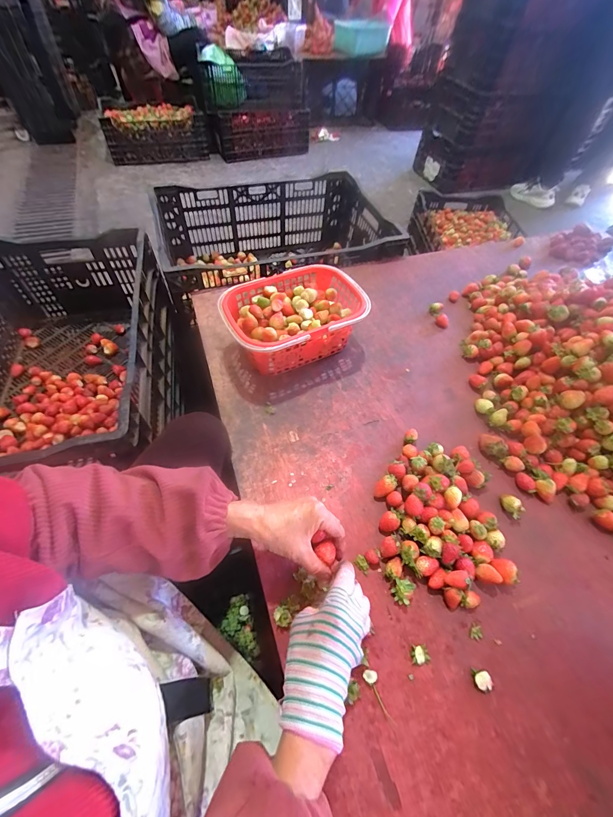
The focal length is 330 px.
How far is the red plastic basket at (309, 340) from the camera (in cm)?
60.5
